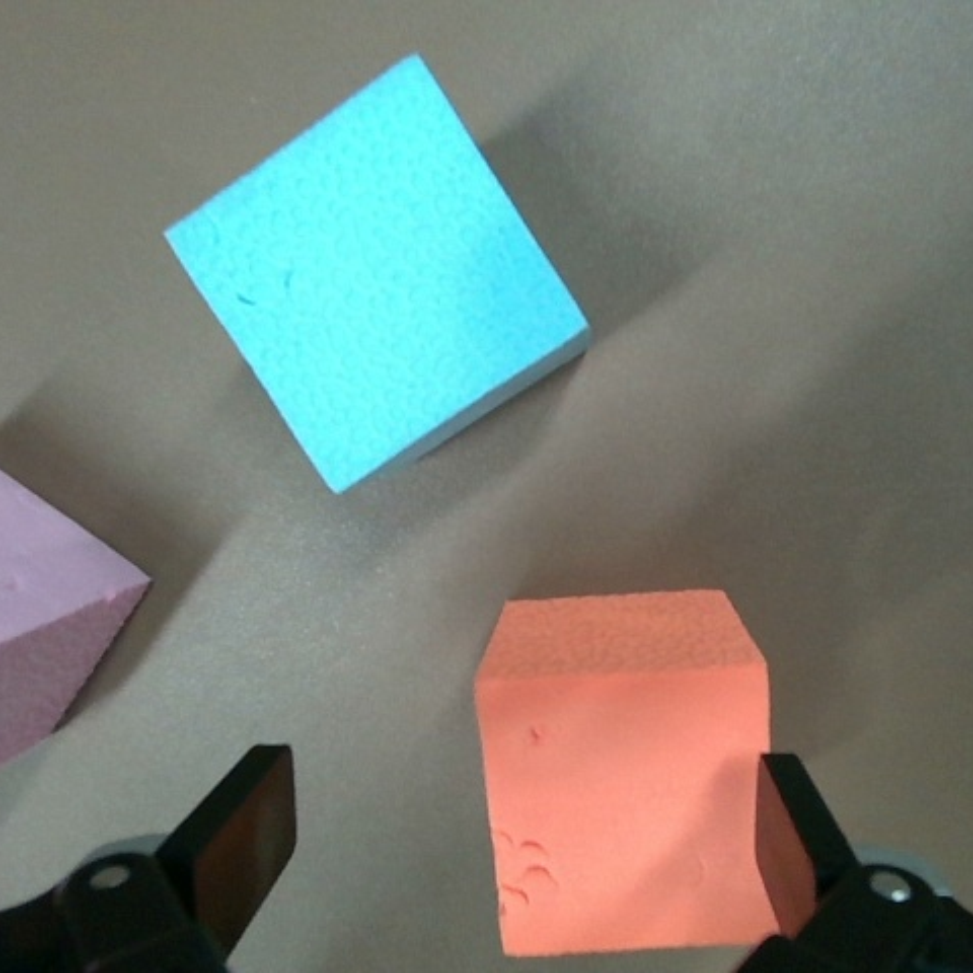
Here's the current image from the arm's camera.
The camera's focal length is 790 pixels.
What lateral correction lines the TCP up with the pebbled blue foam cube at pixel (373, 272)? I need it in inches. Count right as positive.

-1.1

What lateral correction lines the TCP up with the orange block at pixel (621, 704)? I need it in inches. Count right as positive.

0.8

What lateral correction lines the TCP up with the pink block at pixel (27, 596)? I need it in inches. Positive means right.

-4.6

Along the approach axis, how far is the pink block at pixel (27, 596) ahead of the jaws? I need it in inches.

0.7

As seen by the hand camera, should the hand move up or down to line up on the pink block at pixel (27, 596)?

up

